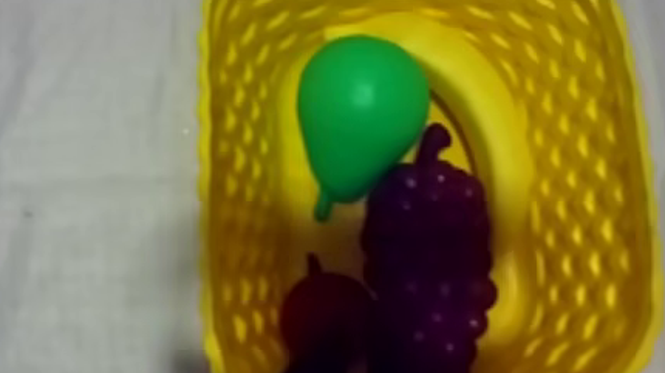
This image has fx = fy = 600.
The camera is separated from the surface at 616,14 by 23cm.
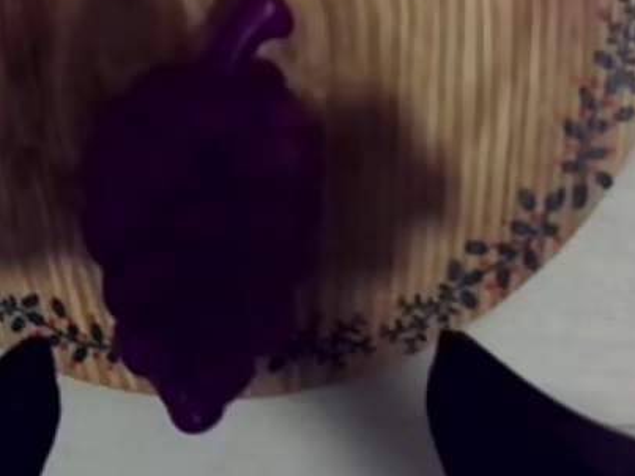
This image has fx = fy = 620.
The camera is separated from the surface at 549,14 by 16cm.
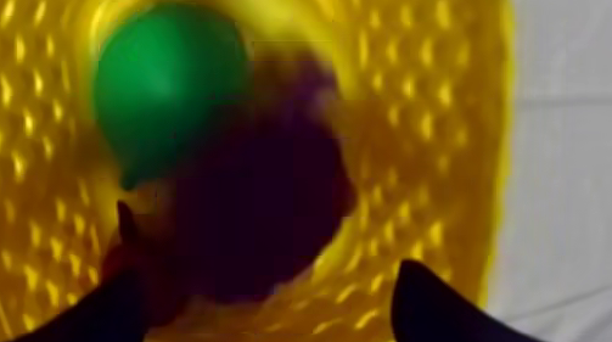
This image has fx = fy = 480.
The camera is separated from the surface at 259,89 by 22cm.
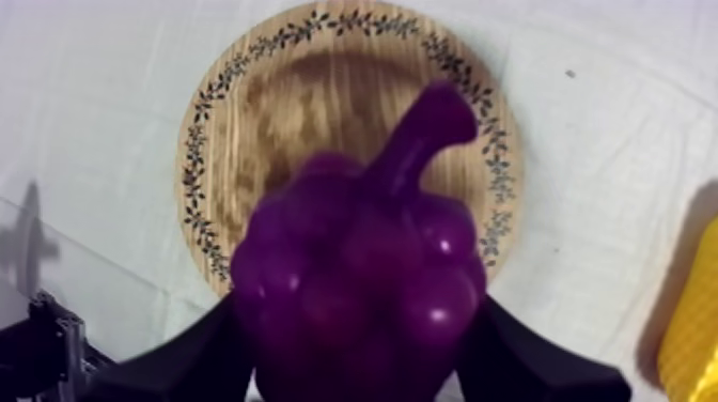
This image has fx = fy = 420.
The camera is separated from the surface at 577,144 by 32cm.
